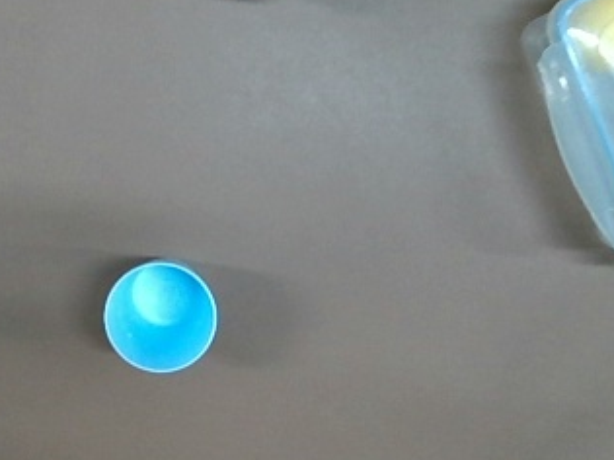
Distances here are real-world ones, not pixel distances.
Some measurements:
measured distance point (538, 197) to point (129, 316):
33 centimetres
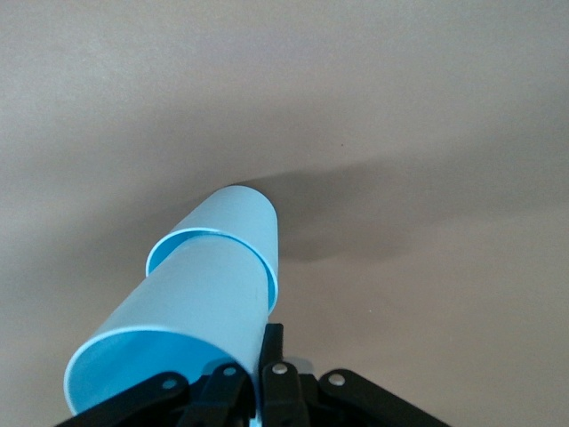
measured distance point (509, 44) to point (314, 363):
30 centimetres
